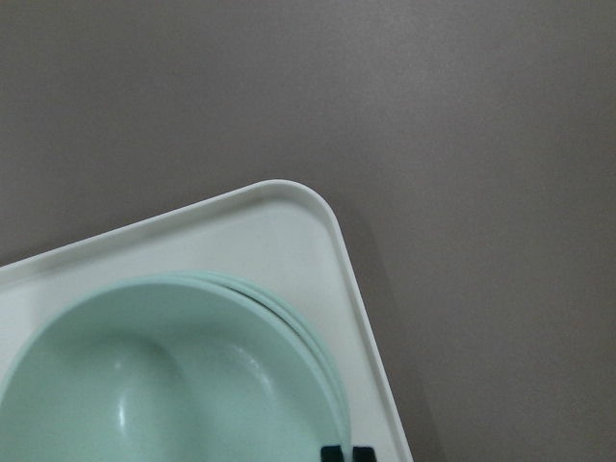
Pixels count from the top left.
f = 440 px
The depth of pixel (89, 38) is 26 centimetres.
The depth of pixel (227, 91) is 25 centimetres.
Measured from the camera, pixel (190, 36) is 26 centimetres away.
